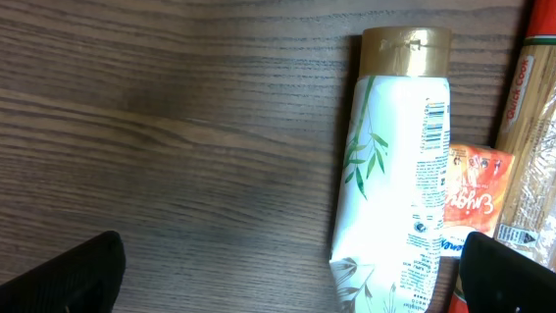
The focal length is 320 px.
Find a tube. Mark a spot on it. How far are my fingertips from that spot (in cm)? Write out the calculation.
Where the fingertips would meet: at (285, 250), depth ≈ 9.5 cm
Tube: at (394, 176), depth ≈ 17.5 cm
Ahead = object depth − fingertip depth = 17.5 − 9.5 = 8.0 cm
Right of the fingertips ≈ 5.9 cm
Down from the fingertips ≈ -1.3 cm
Total distance = √(ahead² + right² + down²) = √(8.0² + 5.9² + (-1.3)²) = 10.0 cm
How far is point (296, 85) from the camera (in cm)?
20.4
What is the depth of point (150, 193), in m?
0.208
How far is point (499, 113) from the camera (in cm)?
22.0
